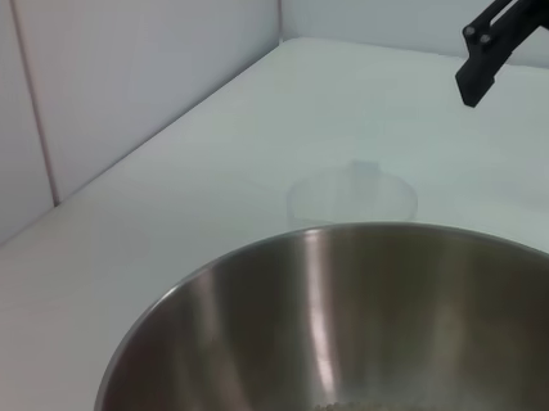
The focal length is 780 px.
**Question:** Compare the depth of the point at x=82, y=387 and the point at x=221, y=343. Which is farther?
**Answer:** The point at x=82, y=387

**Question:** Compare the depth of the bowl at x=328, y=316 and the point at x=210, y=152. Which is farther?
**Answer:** The point at x=210, y=152

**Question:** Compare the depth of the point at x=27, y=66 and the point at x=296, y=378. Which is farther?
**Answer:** The point at x=27, y=66

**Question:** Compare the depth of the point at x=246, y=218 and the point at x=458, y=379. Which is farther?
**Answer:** The point at x=246, y=218

